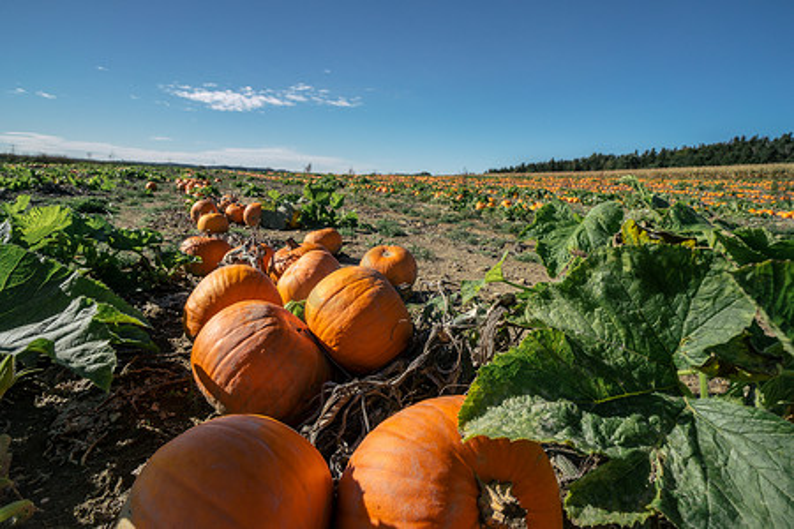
So how far is point column 703, row 290 from the pumpkin leaf located at column 648, row 304? Measure in cm.
Answer: It comes to 5.5 centimeters.
how far apart the pumpkin located at column 258, row 362 and point column 210, row 379
Measure in cm.
Answer: My estimate is 10.7 centimeters.
Compute the depth difference, point column 210, row 379 minus point column 597, row 427. Measure in cm.
Answer: Roughly 46.5 centimeters farther from the camera.
Distance from point column 597, row 427 to point column 662, row 339? Measure in cm.
Answer: ~12.3 centimeters
